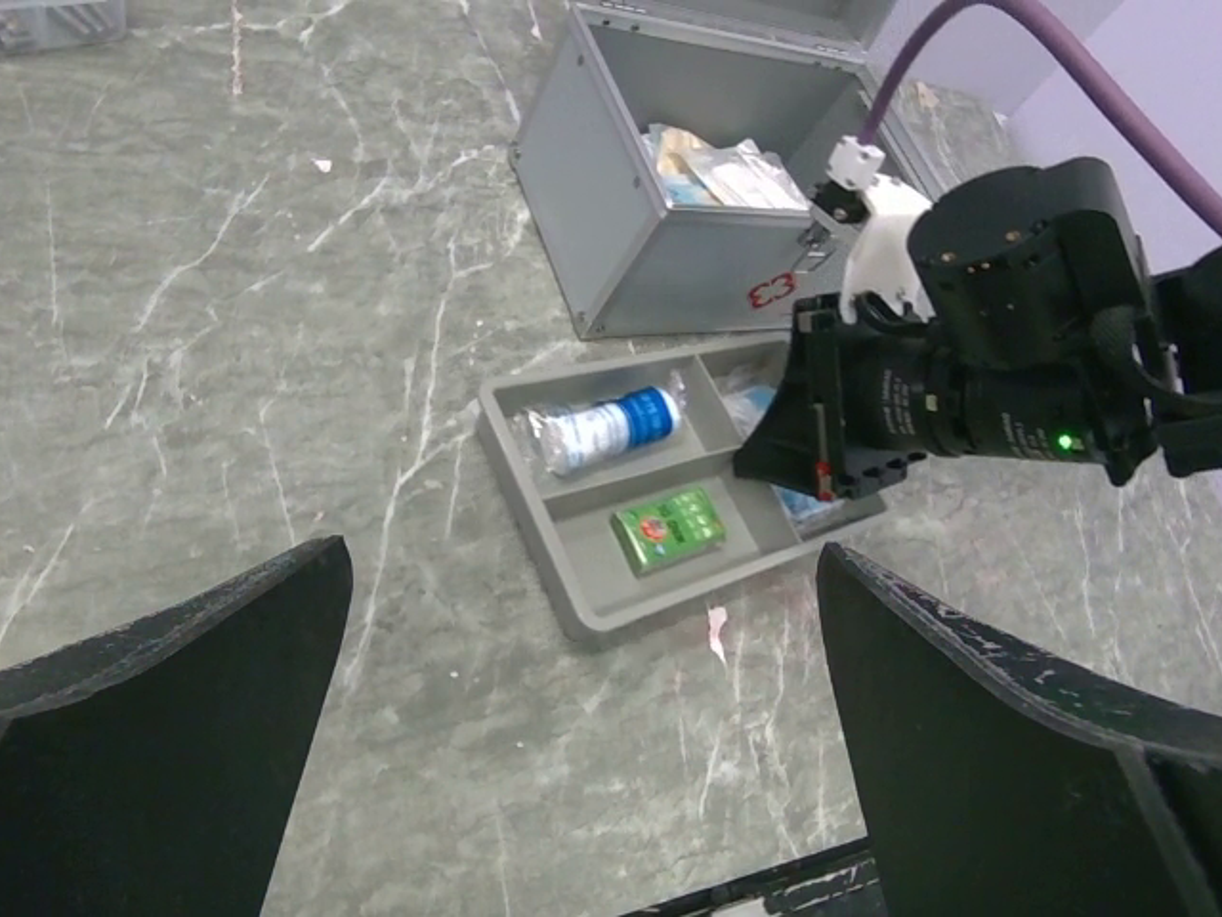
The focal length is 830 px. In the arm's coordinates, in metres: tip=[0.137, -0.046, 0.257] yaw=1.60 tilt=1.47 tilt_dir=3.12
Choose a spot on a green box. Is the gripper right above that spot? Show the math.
Green box: at (669, 530)
Where the gripper would land: (335, 796)
Offset right in the image ~ 0.147 m
Offset up in the image ~ 0.148 m
Image right, in the arm's axes = (cos(yaw), sin(yaw)) = (cos(1.60), sin(1.60)) = (-0.029, 1.000)
Image up, in the arm's axes = (-sin(yaw), cos(yaw)) = (-1.000, -0.029)
Move = offset right * image right + offset up * image up = 0.147 * (-0.029, 1.000) + 0.148 * (-1.000, -0.029) = (-0.152, 0.143) m
New position = tip + move = (0.137, -0.046) + (-0.152, 0.143) = (-0.015, 0.097) m
Distance to move = sqrt((-0.152)**2 + 0.143**2) = 0.209 m
Lined up (within 0.02 m)? 0.209 >= 0.02, so no
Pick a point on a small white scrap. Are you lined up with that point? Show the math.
Small white scrap: at (715, 612)
Where the gripper would land: (335, 796)
Offset right in the image ~ 0.186 m
Offset up in the image ~ 0.115 m
Image right, in the arm's axes = (cos(yaw), sin(yaw)) = (cos(1.60), sin(1.60)) = (-0.029, 1.000)
Image up, in the arm's axes = (-sin(yaw), cos(yaw)) = (-1.000, -0.029)
Move = offset right * image right + offset up * image up = 0.186 * (-0.029, 1.000) + 0.115 * (-1.000, -0.029) = (-0.120, 0.183) m
New position = tip + move = (0.137, -0.046) + (-0.120, 0.183) = (0.017, 0.137) m
Distance to move = sqrt((-0.120)**2 + 0.183**2) = 0.219 m
Lined up (within 0.02 m)? 0.219 >= 0.02, so no
